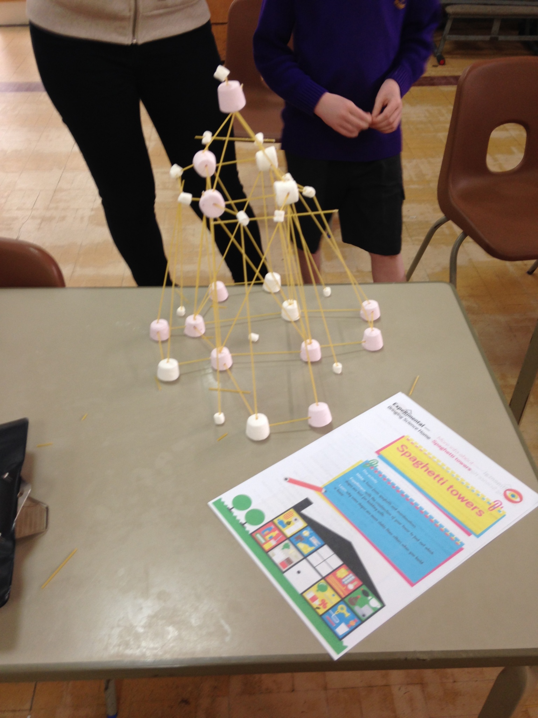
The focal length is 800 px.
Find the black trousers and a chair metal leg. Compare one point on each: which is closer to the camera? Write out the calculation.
Black trousers: pixel (118, 130), depth: about 161.0 cm
Chair metal leg: pixel (425, 245), depth: about 207.7 cm
Depths: 161.0 < 207.7
Closer: black trousers
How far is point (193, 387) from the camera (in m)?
1.242
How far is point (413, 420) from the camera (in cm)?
118.4
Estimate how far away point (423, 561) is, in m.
1.037
